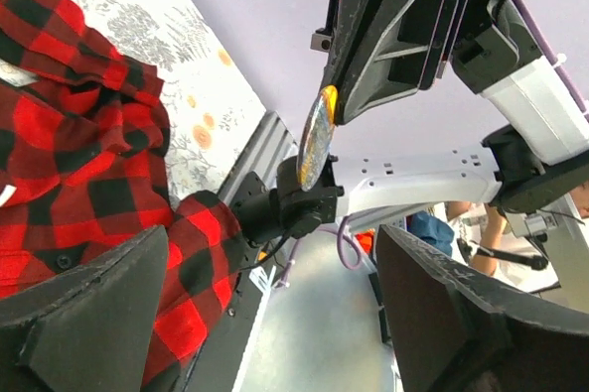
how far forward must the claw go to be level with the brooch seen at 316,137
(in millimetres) around 40mm
